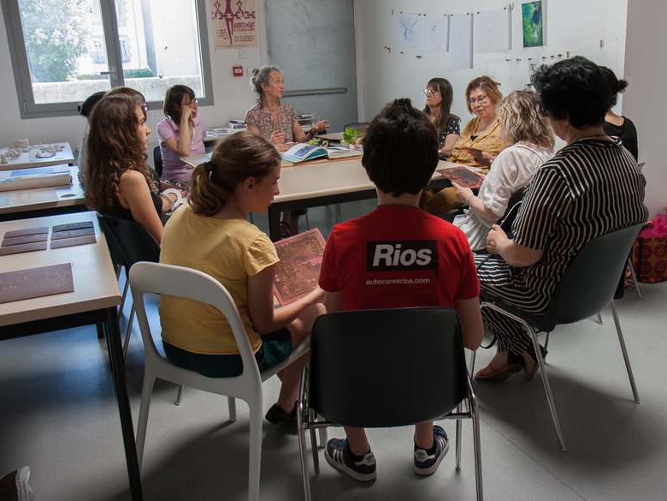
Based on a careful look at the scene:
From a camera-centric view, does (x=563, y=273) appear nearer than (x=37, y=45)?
Yes

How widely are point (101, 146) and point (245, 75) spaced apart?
3722mm

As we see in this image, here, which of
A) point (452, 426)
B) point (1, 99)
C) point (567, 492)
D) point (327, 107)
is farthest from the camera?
point (327, 107)

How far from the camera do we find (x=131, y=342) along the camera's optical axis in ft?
9.22

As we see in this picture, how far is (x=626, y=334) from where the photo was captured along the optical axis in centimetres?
273

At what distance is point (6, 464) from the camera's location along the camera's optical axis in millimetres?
1988

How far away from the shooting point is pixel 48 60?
198 inches

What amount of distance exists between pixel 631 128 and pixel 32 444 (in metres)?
3.17

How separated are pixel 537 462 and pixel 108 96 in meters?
2.06

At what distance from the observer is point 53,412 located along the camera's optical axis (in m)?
2.28

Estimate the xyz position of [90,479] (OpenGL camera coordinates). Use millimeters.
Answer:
(-788, -739, -1882)

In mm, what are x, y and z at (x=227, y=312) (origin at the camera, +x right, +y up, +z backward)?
(-263, -153, -1442)

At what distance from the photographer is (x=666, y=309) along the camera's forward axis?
2.97m

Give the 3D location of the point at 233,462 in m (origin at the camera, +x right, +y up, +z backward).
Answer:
(-0.34, -0.71, -1.94)

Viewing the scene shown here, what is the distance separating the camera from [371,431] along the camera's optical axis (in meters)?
2.07

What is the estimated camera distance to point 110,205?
7.39 ft

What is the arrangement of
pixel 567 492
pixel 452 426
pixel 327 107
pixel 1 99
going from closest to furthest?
1. pixel 567 492
2. pixel 452 426
3. pixel 1 99
4. pixel 327 107

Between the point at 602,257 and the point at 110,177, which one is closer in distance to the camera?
the point at 602,257

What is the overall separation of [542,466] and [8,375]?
2.23 m

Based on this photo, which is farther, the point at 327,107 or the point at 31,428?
the point at 327,107

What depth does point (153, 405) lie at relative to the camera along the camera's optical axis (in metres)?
2.30

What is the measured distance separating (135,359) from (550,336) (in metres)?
1.93

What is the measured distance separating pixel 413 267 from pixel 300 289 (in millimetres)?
558
